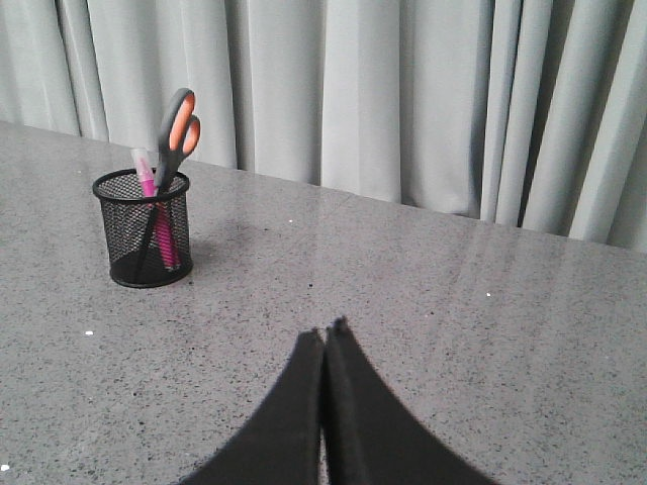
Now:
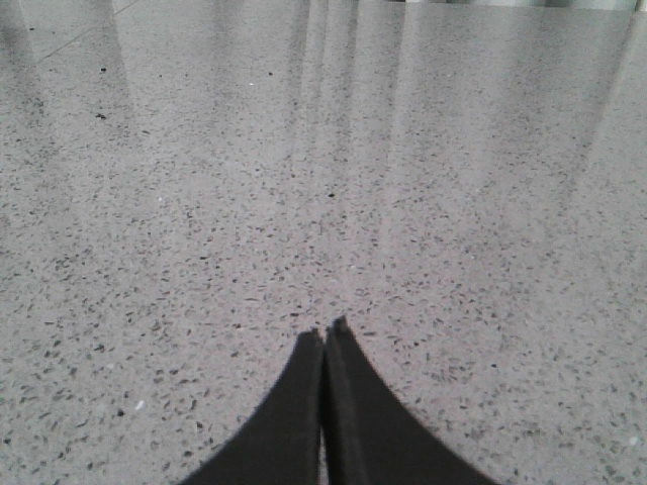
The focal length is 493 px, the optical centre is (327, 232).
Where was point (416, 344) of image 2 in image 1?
out of view
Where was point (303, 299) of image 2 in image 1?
out of view
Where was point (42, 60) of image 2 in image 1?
[270, 265]
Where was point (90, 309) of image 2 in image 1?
out of view
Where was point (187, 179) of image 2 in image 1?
hidden
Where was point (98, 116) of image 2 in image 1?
hidden
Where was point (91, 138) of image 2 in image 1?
hidden
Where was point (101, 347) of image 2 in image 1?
out of view
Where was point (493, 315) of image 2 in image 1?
out of view
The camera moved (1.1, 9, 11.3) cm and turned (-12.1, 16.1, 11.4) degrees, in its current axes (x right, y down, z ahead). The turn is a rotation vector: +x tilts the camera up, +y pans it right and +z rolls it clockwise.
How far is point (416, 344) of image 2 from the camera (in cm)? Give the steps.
In image 1: out of view, so can't triangulate
Depth ≈ 17.4 cm
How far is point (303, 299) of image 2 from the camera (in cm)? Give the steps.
In image 1: out of view, so can't triangulate
Depth ≈ 19.0 cm
